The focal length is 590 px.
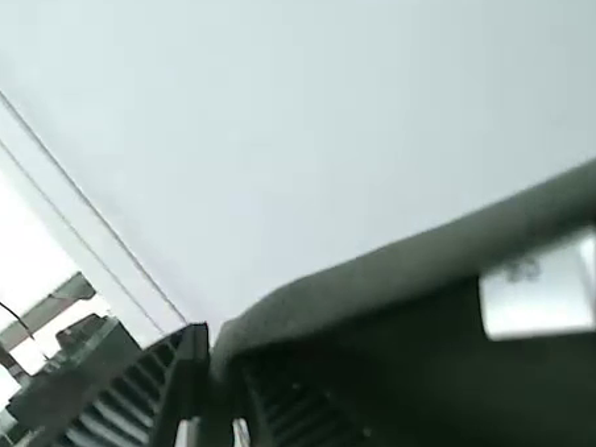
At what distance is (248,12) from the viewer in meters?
0.583

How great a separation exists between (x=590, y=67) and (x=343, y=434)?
1.815 feet

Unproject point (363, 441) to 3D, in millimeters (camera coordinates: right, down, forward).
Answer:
(10, 34, 94)

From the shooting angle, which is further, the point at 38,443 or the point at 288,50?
the point at 288,50

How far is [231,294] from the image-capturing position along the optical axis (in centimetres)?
63.0

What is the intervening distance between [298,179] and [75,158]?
0.794 feet

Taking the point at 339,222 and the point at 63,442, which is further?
the point at 339,222

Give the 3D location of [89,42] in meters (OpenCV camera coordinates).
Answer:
(-0.215, -0.186, 0.604)

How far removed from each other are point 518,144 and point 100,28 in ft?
1.396

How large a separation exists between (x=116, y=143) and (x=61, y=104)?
0.236ft

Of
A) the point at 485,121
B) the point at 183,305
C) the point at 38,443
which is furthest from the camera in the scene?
the point at 183,305

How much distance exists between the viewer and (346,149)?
0.594 m

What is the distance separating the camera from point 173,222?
625 mm

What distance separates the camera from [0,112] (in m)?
0.619

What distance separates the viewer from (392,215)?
60.1 cm

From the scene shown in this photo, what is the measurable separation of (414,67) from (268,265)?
24.0cm

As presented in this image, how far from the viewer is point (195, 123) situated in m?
0.606

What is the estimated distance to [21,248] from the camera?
150.9cm

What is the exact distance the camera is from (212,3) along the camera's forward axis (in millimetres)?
585

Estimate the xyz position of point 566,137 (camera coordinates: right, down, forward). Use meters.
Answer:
(0.244, -0.078, 0.571)

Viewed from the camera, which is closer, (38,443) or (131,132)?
(38,443)

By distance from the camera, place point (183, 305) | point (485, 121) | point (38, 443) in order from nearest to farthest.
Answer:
point (38, 443)
point (485, 121)
point (183, 305)

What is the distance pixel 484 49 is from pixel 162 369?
20.73 inches
